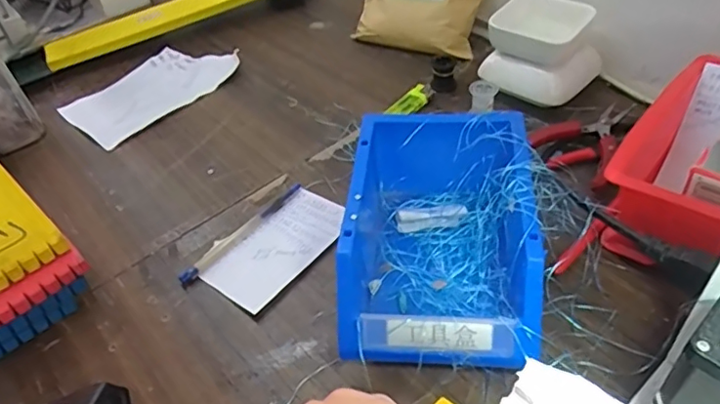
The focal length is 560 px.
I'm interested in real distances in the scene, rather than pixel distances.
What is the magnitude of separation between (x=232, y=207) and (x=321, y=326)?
0.157 metres

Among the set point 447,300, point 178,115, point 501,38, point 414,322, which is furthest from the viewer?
point 178,115

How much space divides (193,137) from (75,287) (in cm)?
21.5

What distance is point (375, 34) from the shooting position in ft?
2.206

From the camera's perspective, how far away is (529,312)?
0.326m

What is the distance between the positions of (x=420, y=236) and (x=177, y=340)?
0.196 metres

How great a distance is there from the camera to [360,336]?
0.341 meters

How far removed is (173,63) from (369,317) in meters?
0.503

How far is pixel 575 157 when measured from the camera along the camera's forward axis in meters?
0.488

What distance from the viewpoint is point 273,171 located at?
527mm

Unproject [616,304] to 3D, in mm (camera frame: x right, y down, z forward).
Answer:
(177, 71, 383)

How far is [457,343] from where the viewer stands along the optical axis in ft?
1.092

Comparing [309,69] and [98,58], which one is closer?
[309,69]

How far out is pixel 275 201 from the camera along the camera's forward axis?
0.493 metres

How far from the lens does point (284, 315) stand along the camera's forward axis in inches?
16.11

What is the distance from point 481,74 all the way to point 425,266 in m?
0.235

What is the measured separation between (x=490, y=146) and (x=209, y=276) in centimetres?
24.2

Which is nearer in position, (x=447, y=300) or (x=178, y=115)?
(x=447, y=300)

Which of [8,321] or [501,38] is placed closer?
[8,321]

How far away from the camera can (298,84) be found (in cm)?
64.4

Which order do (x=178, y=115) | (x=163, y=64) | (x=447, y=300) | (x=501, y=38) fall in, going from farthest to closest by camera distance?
(x=163, y=64) → (x=178, y=115) → (x=501, y=38) → (x=447, y=300)

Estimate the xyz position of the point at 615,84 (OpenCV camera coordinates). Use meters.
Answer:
(0.254, -0.117, 0.553)

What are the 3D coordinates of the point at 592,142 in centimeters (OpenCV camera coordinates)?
(21.1, -5.4, 50.6)
